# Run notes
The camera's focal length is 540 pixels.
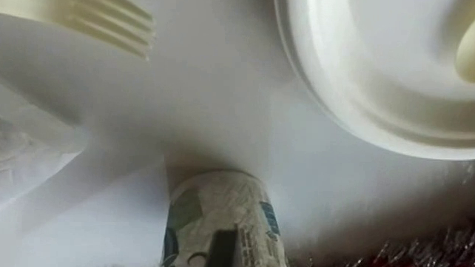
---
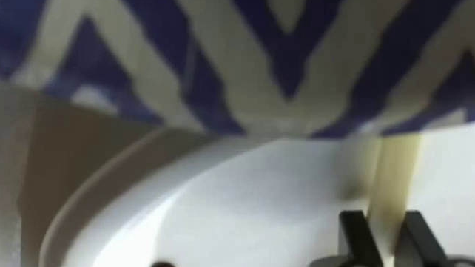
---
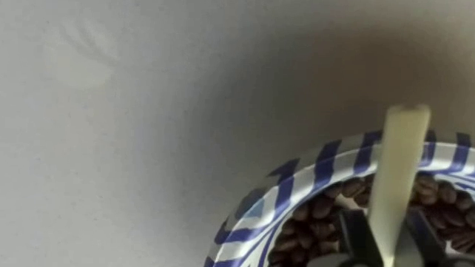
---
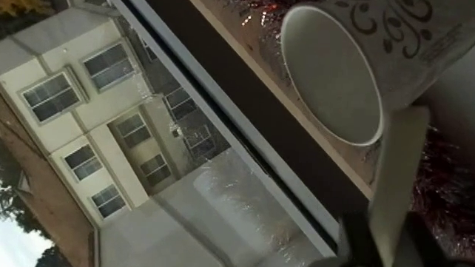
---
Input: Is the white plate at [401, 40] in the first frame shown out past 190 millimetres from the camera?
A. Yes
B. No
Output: A
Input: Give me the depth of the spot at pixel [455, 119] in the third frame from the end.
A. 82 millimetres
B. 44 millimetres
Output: A
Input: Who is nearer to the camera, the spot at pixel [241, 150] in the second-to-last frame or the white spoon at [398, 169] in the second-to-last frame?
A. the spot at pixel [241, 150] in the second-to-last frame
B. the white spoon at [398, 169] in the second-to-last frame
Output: B
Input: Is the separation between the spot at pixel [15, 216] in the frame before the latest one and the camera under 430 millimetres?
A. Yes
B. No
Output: A
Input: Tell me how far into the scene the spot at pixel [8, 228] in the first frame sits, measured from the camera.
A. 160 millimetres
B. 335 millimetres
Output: B
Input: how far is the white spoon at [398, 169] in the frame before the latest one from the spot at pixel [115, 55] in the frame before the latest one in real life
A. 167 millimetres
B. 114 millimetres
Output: B
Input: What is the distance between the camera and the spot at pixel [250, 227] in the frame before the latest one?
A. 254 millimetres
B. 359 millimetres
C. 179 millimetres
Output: C
